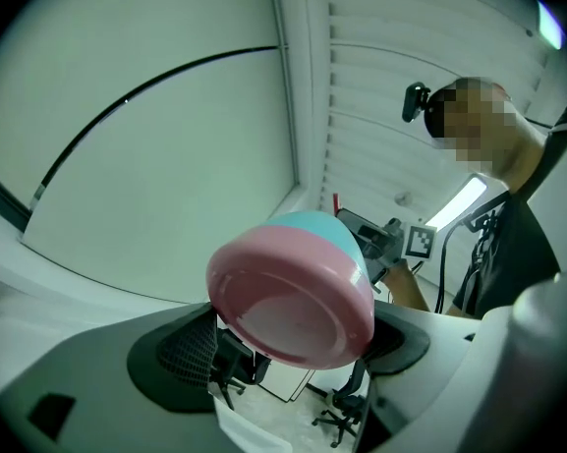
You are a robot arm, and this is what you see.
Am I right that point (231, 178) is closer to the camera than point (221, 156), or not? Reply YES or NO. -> NO
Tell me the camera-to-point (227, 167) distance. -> 1114 mm
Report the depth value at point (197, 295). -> 1451 mm
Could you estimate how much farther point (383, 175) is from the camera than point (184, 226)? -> 638 mm
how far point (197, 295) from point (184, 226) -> 929 mm
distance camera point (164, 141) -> 637 mm
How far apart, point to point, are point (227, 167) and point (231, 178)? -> 112 mm
